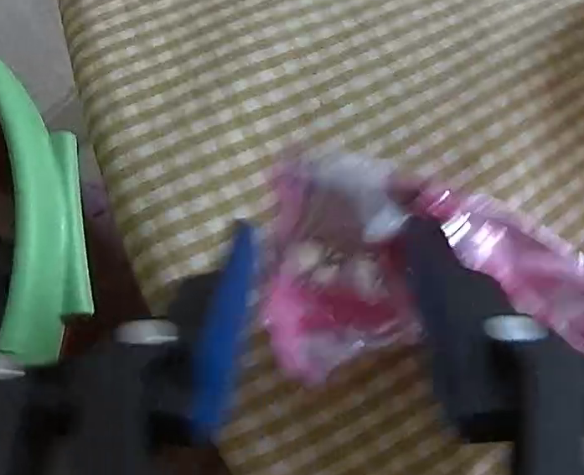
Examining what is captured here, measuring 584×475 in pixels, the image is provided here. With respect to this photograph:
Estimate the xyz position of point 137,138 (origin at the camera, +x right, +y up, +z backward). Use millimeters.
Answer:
(-64, 38, -204)

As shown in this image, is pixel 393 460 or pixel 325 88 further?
pixel 325 88

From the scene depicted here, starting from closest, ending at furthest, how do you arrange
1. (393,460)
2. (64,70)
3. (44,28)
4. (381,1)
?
(393,460) < (381,1) < (44,28) < (64,70)

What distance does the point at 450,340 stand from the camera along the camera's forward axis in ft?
0.27

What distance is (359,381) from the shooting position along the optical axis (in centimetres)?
18.1

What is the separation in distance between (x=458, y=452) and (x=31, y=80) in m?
0.57

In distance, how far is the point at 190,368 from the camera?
0.08 meters

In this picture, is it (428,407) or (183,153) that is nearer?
(428,407)

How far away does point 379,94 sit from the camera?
8.35 inches

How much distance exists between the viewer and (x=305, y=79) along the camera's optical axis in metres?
0.21

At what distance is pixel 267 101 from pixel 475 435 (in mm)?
168

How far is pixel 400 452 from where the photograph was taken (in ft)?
0.57

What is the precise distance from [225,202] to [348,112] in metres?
0.06

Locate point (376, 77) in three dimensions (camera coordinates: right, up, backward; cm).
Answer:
(3.7, 6.9, -21.4)

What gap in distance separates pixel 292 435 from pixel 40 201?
0.12 m

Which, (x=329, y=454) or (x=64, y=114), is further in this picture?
(x=64, y=114)

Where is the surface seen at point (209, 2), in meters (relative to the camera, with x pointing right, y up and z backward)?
(-0.041, 0.109, -0.223)

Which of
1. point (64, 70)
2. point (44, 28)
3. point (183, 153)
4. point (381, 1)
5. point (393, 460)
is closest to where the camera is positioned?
point (393, 460)

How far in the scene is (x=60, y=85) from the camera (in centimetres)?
57.5

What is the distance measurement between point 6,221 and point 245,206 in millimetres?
179

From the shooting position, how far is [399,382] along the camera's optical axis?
0.18m

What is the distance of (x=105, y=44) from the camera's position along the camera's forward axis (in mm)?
215

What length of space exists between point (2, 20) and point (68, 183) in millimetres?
370
